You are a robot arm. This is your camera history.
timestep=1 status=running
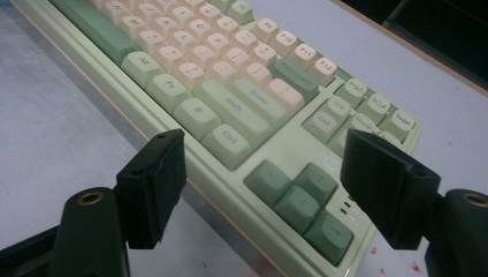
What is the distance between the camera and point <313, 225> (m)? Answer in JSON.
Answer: {"answer_m": 0.117}
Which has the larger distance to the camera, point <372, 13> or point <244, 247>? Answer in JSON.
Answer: {"answer": "point <372, 13>"}
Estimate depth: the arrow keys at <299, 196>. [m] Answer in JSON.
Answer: {"answer_m": 0.120}
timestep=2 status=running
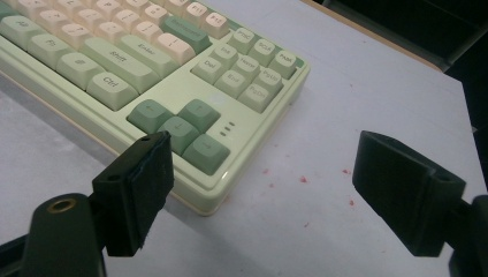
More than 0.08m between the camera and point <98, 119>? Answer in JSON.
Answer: {"answer": true}
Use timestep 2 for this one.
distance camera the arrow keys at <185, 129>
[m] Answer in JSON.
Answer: {"answer_m": 0.134}
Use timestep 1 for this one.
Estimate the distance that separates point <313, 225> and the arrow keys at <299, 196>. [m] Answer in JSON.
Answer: {"answer_m": 0.014}
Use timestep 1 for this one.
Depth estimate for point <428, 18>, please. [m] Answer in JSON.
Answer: {"answer_m": 1.294}
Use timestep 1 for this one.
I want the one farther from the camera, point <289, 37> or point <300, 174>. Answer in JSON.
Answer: {"answer": "point <289, 37>"}
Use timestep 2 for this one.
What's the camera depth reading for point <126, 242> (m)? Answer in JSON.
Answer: {"answer_m": 0.066}
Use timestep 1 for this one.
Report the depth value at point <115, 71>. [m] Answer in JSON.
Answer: {"answer_m": 0.146}
